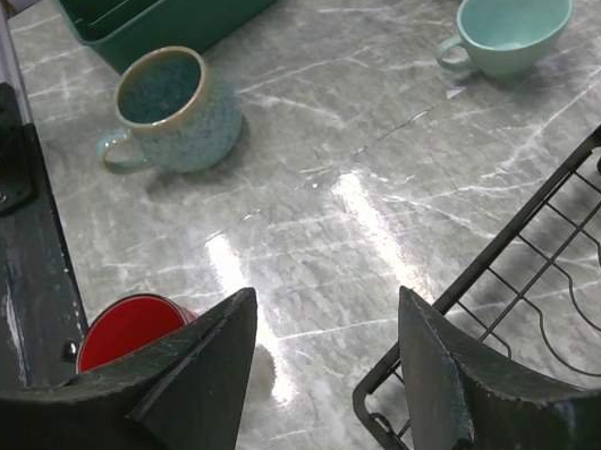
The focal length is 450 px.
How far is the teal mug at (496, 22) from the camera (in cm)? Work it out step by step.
Physical span ≈ 8.7 cm
Opposite edges: (459, 4), (549, 48)
Apparent span = √((549 - 459)² + (48 - 4)²) = 100 px
Depth = focal length × physical span / apparent span = 450 × 8.7 / 100 = 39.1 cm
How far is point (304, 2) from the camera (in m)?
0.521
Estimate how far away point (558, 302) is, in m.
0.342
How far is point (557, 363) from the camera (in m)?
0.327
